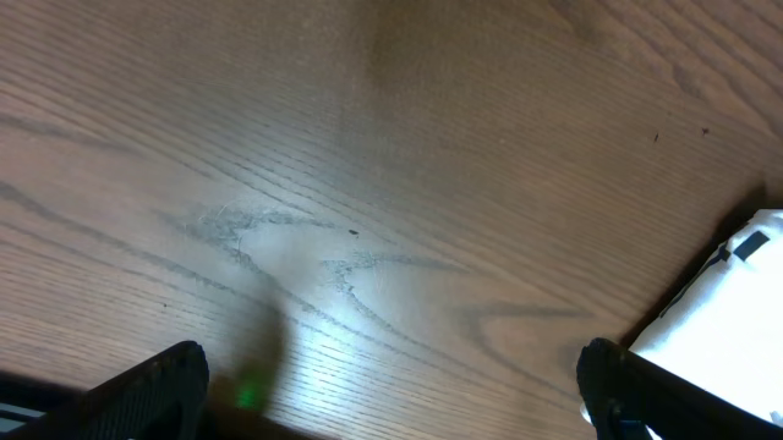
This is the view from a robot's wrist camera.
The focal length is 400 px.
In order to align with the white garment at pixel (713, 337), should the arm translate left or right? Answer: I'd say right.
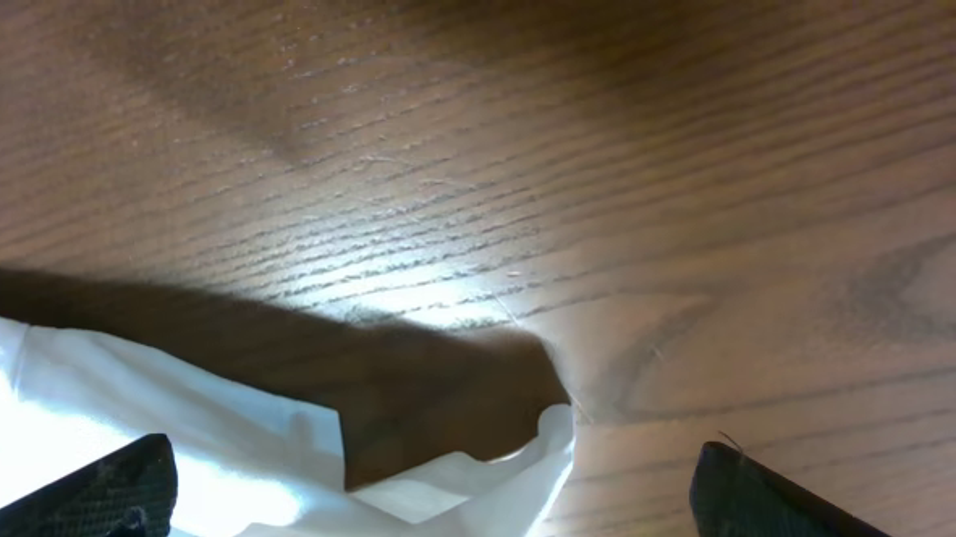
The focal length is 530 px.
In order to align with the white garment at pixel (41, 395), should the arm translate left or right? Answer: I'd say left.
